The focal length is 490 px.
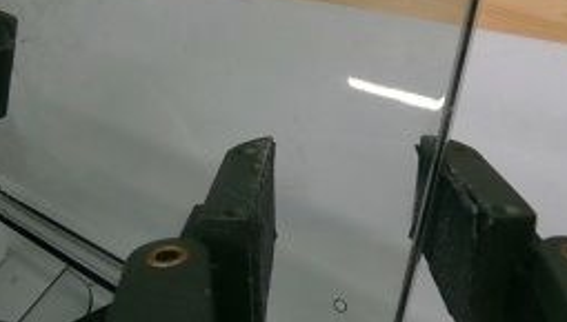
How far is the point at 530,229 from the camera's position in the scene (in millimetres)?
71

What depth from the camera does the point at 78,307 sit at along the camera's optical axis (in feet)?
0.600

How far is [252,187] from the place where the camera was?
0.084 meters

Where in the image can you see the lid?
[183,98]

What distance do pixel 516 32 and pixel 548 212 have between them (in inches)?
5.05

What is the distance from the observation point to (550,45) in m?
0.217

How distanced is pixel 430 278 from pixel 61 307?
0.136 m

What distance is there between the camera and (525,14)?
25.9cm

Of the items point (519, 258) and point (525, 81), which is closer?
point (519, 258)

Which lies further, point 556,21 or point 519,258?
point 556,21

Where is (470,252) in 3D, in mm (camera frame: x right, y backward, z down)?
(30, -75, 15)

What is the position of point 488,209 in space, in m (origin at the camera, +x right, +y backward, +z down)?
(0.032, -0.072, 0.008)

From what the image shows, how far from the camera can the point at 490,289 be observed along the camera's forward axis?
0.245ft

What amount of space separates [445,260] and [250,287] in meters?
0.036

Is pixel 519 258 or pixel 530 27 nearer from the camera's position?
pixel 519 258

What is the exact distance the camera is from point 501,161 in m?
0.183

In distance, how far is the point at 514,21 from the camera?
0.845ft
